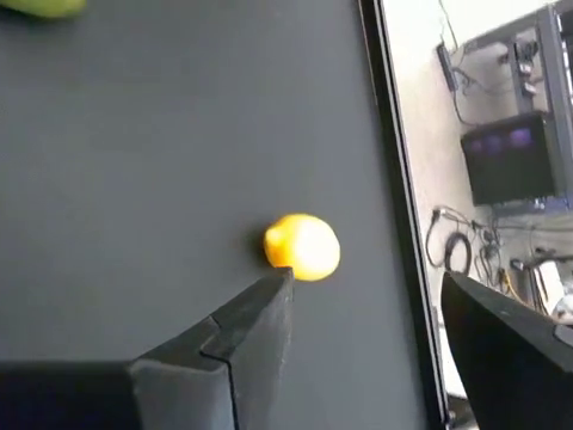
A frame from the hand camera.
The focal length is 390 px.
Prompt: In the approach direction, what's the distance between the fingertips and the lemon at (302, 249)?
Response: 17.8 cm.

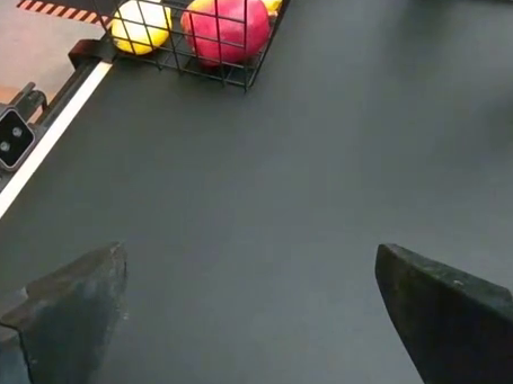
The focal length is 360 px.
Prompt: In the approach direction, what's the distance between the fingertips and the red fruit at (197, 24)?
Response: 30.1 cm.

